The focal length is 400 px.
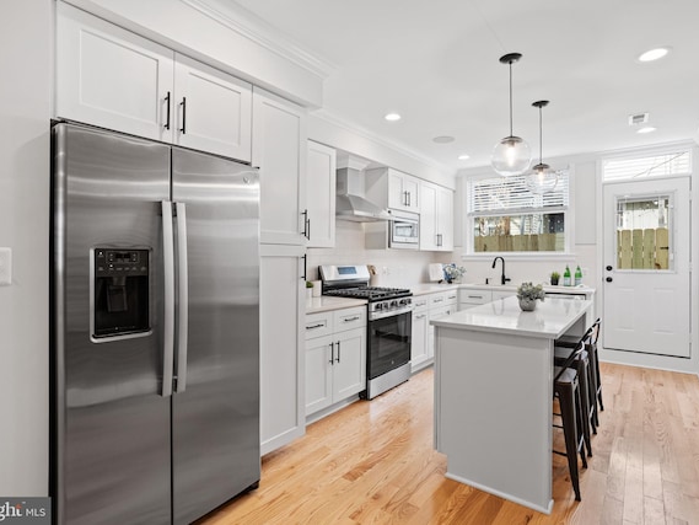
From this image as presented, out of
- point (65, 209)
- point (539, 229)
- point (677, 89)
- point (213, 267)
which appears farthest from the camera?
point (539, 229)

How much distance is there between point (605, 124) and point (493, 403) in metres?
3.27

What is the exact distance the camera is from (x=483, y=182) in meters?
5.90

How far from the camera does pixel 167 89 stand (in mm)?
1953

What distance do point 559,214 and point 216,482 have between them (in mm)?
5091

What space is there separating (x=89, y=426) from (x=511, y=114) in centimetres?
364

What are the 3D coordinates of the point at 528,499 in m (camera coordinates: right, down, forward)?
(0.94, 1.23, 2.09)

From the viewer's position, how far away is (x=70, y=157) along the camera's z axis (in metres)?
1.51

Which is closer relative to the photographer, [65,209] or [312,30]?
[65,209]

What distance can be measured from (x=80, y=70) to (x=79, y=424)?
1.38m

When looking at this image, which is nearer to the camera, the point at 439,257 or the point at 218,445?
the point at 218,445

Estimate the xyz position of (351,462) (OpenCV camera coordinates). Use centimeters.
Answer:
(2, 127, 257)

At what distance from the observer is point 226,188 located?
205 cm

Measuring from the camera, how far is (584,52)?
2.55 m

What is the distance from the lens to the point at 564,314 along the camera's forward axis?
2687 millimetres

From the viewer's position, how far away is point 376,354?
3.72 m

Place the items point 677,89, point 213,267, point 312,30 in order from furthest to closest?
point 677,89 → point 312,30 → point 213,267

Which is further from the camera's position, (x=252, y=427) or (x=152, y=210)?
(x=252, y=427)

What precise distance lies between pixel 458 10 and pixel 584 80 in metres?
1.40

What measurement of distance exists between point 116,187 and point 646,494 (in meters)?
3.03

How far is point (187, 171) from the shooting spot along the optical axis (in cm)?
188

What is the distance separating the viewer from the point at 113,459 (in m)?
1.62

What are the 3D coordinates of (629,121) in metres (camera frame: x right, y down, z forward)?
(2.68, -1.35, 3.80)
